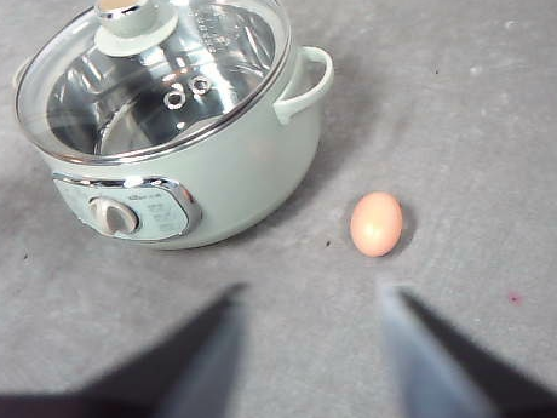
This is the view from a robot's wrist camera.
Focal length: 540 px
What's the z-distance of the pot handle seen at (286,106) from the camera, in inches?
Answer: 16.6 in
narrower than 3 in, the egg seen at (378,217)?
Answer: Yes
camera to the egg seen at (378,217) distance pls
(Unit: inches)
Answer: 17.2 in
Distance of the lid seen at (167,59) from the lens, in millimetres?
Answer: 519 mm
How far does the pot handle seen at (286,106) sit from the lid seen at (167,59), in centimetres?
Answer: 16.5 cm
